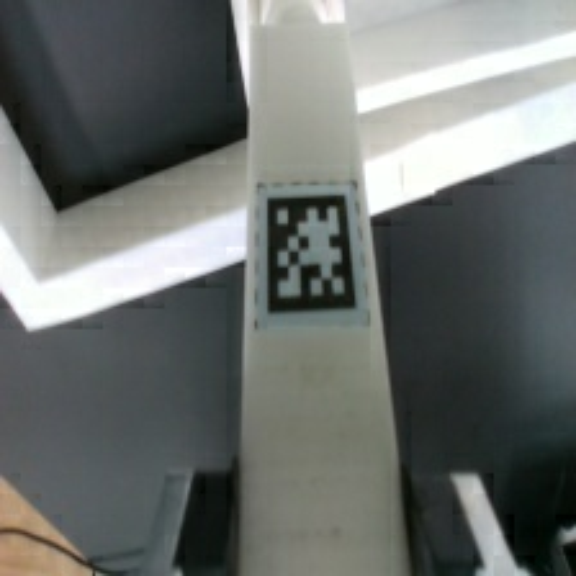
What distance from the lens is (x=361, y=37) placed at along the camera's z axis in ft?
0.621

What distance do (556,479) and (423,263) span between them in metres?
0.260

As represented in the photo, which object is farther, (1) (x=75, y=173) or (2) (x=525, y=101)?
(1) (x=75, y=173)

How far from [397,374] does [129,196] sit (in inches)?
8.13

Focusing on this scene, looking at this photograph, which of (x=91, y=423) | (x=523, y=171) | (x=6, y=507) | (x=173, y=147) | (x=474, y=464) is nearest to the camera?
(x=173, y=147)

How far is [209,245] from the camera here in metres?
0.204

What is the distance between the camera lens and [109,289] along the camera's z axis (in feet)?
0.703

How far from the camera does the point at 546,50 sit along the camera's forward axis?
175mm

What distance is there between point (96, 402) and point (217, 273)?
129mm

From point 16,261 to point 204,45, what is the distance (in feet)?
0.367

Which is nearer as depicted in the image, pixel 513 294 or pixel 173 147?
pixel 173 147

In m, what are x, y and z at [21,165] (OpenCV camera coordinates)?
(-0.138, -0.034, 0.208)

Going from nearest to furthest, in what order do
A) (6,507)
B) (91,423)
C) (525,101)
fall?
1. (525,101)
2. (91,423)
3. (6,507)

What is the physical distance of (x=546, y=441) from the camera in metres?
0.373

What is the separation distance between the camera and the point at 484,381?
32.7 cm

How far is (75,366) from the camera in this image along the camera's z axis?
0.292 meters

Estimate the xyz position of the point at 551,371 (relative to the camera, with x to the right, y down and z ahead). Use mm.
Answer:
(206, 39, 324)

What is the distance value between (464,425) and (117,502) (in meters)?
0.321

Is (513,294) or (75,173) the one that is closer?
(75,173)

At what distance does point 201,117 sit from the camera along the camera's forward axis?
207 mm

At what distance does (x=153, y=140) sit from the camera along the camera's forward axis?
212 mm

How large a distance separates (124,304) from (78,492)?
0.169 meters

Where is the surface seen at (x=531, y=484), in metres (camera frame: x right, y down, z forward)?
(0.240, 0.114, 0.410)
